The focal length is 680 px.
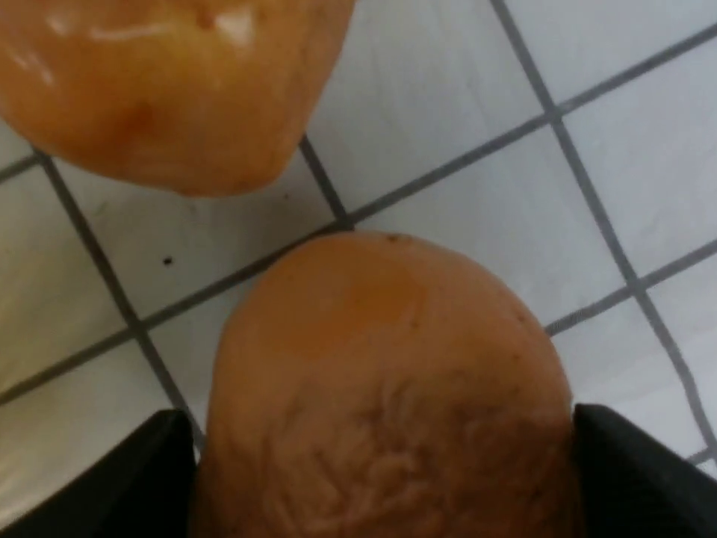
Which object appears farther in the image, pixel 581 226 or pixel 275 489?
pixel 581 226

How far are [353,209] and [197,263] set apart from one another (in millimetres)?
36

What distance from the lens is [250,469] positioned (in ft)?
0.297

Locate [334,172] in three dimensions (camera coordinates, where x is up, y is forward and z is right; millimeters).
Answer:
(21, 146, -5)

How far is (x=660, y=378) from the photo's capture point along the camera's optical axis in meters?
0.150

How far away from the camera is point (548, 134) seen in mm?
147

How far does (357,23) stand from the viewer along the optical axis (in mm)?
145

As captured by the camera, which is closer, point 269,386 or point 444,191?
point 269,386

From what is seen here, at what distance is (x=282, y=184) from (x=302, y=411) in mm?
68

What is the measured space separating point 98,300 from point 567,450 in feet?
0.328

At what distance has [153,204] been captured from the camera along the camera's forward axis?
0.476 ft

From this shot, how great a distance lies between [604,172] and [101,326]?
4.48 inches

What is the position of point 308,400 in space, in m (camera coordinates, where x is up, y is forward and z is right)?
(-0.017, 0.089, -0.007)

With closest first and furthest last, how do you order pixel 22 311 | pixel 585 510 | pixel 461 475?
pixel 461 475, pixel 585 510, pixel 22 311

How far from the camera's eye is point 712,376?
0.495 feet

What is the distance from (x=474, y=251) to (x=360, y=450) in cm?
7.2

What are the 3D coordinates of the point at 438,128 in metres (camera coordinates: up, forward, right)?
(0.030, 0.147, 0.017)

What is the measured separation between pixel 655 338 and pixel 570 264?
0.025m

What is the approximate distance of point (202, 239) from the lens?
0.146 meters

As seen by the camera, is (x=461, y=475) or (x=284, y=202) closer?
(x=461, y=475)

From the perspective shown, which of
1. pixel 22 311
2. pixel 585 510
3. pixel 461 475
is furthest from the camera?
pixel 22 311

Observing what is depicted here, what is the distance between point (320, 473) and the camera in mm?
86

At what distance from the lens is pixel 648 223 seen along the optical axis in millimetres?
149
